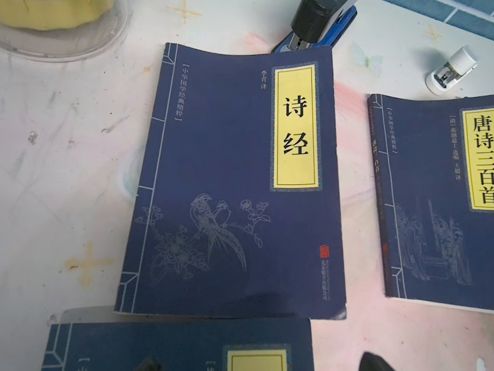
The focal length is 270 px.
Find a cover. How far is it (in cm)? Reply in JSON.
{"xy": [236, 249], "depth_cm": 16.4}
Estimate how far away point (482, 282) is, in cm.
20.8
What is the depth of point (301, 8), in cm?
19.8
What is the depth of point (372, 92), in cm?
27.0
